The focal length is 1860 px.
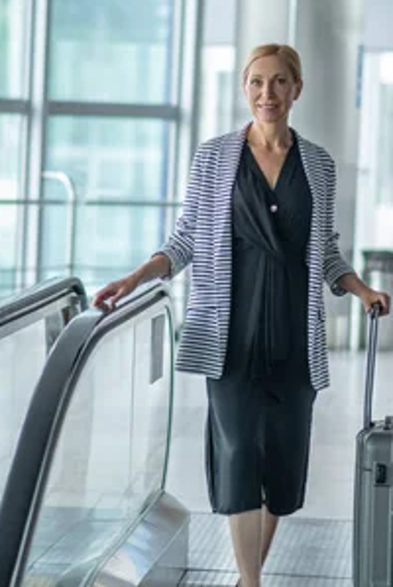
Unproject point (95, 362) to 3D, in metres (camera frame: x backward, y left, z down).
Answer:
(-5.35, 0.29, 0.20)

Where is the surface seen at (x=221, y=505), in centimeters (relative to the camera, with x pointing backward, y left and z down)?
(-560, -7, 64)

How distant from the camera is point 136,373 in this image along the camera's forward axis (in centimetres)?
617

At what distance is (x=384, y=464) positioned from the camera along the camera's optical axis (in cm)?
548

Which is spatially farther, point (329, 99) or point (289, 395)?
point (329, 99)

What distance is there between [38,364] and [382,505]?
230 centimetres

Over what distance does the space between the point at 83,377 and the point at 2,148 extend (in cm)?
933

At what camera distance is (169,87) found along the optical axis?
1490cm

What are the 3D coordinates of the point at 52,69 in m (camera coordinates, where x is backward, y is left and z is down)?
(-14.38, 1.12, -1.74)

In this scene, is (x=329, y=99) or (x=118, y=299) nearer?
(x=118, y=299)

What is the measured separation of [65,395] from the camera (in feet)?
15.3

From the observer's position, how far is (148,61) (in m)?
14.8

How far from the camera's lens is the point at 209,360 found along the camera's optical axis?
553 cm

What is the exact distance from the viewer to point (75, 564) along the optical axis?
5422 mm

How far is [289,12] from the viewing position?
13613 mm

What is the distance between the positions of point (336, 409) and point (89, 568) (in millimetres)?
5972

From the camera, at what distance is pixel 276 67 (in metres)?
5.47

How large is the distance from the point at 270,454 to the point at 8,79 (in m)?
9.05

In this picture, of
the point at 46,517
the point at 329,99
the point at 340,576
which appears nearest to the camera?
the point at 46,517

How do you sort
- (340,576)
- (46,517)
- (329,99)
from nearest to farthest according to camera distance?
(46,517)
(340,576)
(329,99)

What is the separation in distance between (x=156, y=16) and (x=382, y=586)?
9.76m

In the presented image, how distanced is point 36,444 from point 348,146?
9.56m

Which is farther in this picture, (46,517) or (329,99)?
(329,99)
